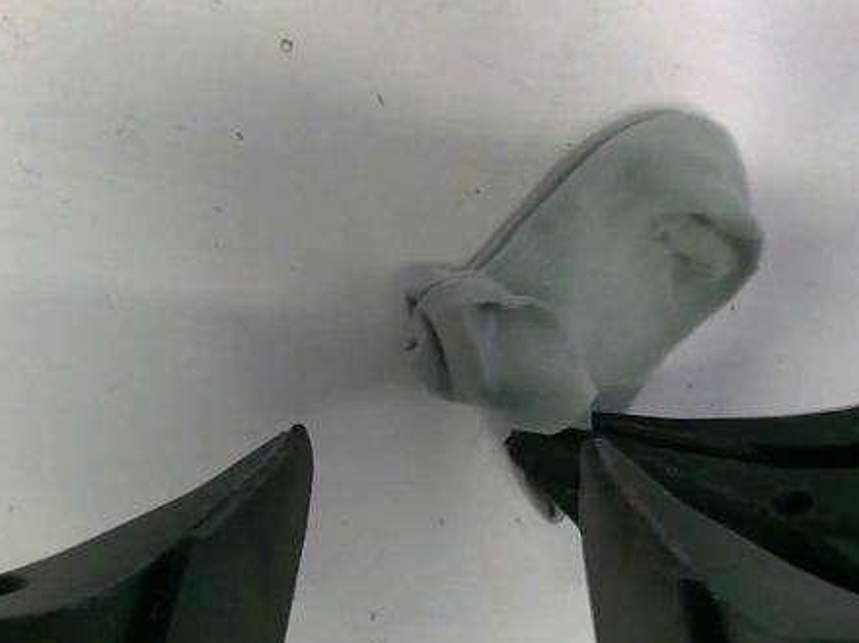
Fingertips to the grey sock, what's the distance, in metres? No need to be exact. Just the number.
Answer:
0.12
